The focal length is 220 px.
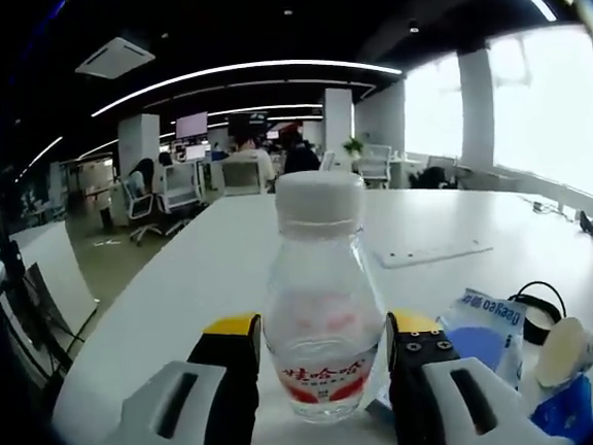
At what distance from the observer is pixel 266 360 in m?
0.182

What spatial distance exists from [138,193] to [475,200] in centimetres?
306.7

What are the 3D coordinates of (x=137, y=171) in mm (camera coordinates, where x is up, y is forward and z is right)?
(609, 2085, -1953)

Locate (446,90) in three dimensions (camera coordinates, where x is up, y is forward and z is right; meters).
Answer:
(2.119, 2.363, 2.301)

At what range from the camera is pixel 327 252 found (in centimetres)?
7.7

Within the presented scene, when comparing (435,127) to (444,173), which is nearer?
(444,173)

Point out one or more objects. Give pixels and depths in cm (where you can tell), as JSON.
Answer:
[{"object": "white bench", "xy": [224, 268], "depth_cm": 35.3}, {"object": "small clear bottle", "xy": [318, 309]}]

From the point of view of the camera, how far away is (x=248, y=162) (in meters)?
1.989

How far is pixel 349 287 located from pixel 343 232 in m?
0.023

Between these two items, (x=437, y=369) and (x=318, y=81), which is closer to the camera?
(x=437, y=369)

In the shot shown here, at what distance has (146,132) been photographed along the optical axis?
3464 millimetres

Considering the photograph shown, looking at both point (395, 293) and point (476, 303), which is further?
point (395, 293)

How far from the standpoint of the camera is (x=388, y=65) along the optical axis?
3.367 meters

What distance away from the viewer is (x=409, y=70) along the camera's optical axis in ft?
10.405

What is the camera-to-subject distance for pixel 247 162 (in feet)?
6.535

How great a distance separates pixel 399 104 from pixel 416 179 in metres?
2.410

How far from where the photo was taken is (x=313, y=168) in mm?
2050

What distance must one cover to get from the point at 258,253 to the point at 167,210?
226.1 cm
